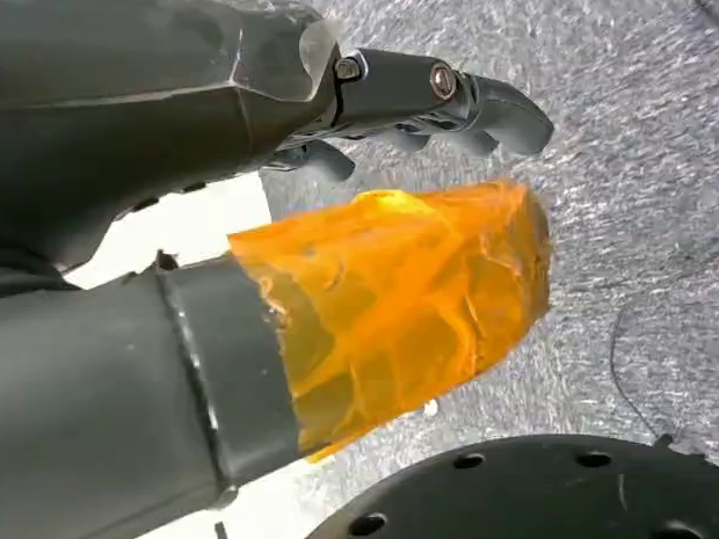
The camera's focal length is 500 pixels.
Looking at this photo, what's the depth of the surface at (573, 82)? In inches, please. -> approximately 24.0 inches
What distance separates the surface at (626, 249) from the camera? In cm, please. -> approximately 60.6 centimeters
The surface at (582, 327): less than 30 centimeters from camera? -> no
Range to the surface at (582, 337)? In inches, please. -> approximately 27.1 inches
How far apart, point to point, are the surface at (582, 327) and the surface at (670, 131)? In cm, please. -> approximately 28.7 centimeters
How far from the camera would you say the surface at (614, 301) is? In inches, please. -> approximately 25.1 inches
